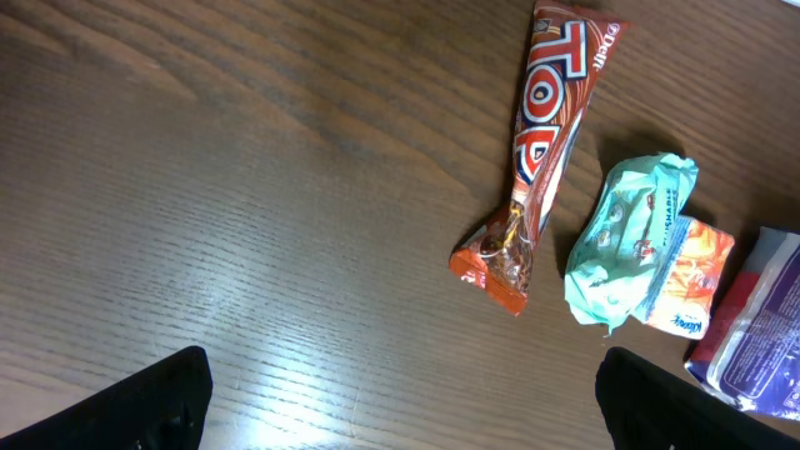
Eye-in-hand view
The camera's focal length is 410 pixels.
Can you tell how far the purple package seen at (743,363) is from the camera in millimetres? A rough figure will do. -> 269
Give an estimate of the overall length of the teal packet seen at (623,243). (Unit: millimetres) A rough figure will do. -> 113
